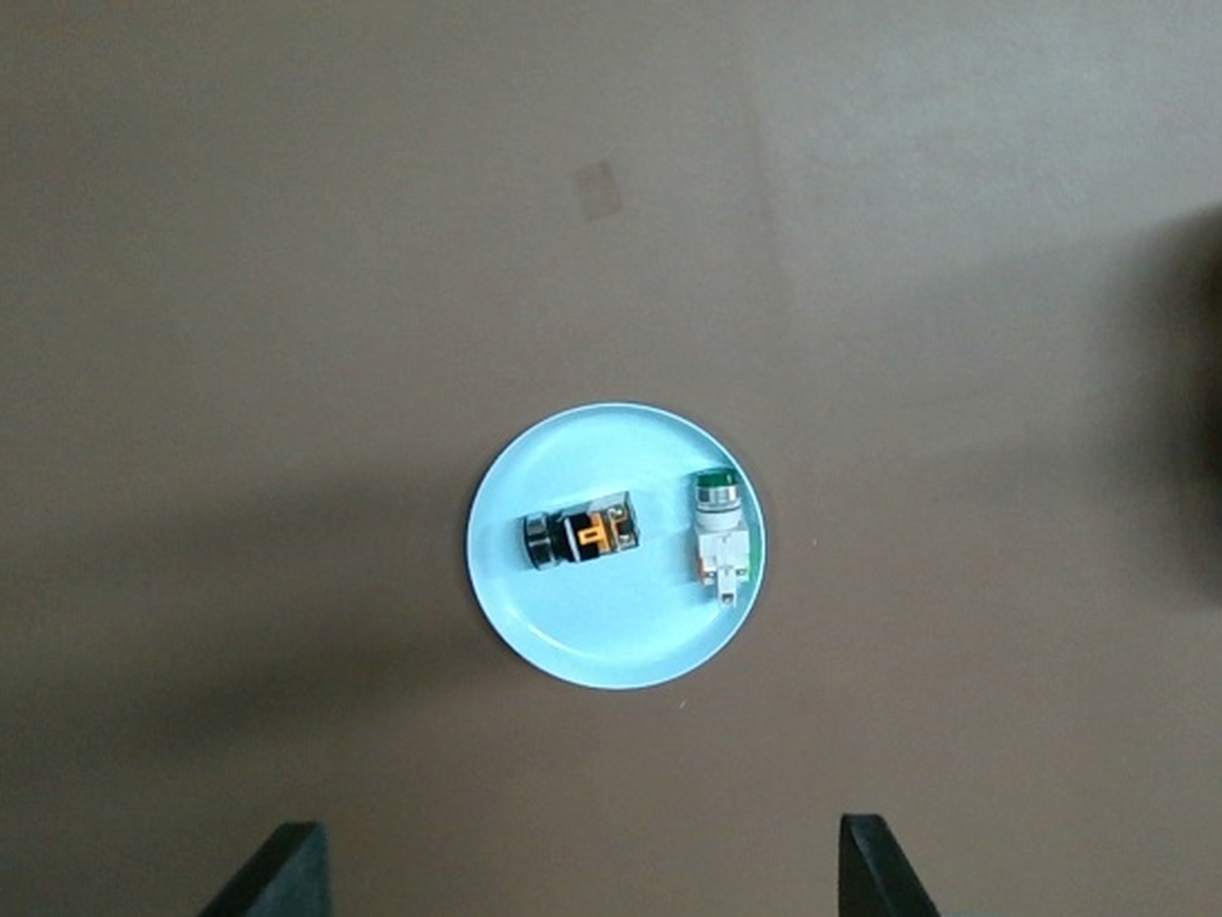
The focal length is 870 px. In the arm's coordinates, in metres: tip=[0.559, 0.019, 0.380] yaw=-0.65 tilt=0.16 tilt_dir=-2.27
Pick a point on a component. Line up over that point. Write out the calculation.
Component: at (600, 527)
Where the gripper would land: (632, 455)
Offset right in the picture ~ -0.020 m
Offset up in the picture ~ -0.039 m
Picture right, in the arm's axes = (cos(yaw), sin(yaw)) = (cos(-0.65), sin(-0.65)) = (0.796, -0.605)
Picture up, in the arm's axes = (-sin(yaw), cos(yaw)) = (0.605, 0.796)
Move = offset right * picture right + offset up * picture up = -0.020 * (0.796, -0.605) + (-0.039) * (0.605, 0.796) = (-0.040, -0.019) m
Target = tip + move = (0.559, 0.019) + (-0.040, -0.019) = (0.519, 0.000) m
Distance to move = sqrt((-0.040)**2 + (-0.019)**2) = 0.044 m
Lined up before the move (within 0.02 m)? 0.044 >= 0.02, so no
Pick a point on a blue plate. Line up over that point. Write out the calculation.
Blue plate: at (629, 621)
Where the gripper would land: (632, 455)
Offset right in the picture ~ -0.005 m
Offset up in the picture ~ -0.109 m
Picture right, in the arm's axes = (cos(yaw), sin(yaw)) = (cos(-0.65), sin(-0.65)) = (0.796, -0.605)
Picture up, in the arm's axes = (-sin(yaw), cos(yaw)) = (0.605, 0.796)
Move = offset right * picture right + offset up * picture up = -0.005 * (0.796, -0.605) + (-0.109) * (0.605, 0.796) = (-0.070, -0.084) m
Target = tip + move = (0.559, 0.019) + (-0.070, -0.084) = (0.489, -0.065) m
Distance to move = sqrt((-0.070)**2 + (-0.084)**2) = 0.109 m
Lined up before the move (within 0.02 m)? 0.109 >= 0.02, so no
